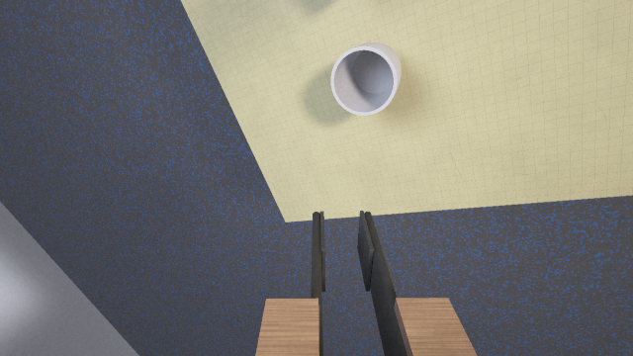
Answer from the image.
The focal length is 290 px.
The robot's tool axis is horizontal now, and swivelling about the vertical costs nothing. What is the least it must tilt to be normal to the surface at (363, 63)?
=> 90 degrees
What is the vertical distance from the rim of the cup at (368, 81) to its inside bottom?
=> 6cm
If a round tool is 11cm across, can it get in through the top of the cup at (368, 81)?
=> nope
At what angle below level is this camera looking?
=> 53 degrees
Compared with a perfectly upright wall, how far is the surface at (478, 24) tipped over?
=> 90 degrees
